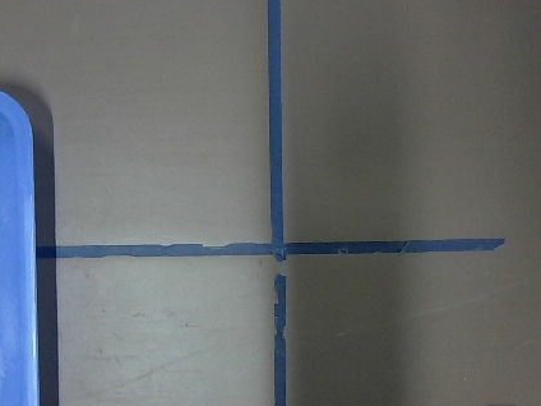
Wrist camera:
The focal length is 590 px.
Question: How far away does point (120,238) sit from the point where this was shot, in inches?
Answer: 19

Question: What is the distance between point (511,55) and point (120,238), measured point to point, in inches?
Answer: 14

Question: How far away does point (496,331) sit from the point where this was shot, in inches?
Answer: 20

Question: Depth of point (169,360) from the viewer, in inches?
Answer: 20

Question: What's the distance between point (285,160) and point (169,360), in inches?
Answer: 8

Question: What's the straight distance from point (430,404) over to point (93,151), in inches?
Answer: 14

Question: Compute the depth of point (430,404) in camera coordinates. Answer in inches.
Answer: 20

